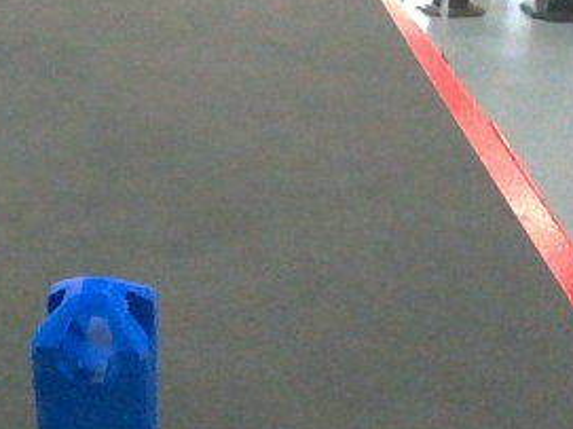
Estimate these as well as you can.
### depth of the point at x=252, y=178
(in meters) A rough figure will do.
0.66 meters from the camera.

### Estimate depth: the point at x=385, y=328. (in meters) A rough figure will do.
It's roughly 0.49 meters from the lens.

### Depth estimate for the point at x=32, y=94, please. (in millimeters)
About 784 millimeters from the camera.

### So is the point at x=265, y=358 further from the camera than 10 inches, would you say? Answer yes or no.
yes

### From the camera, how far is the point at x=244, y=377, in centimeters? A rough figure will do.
Estimated at 44 centimeters.

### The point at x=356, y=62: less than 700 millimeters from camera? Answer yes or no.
no

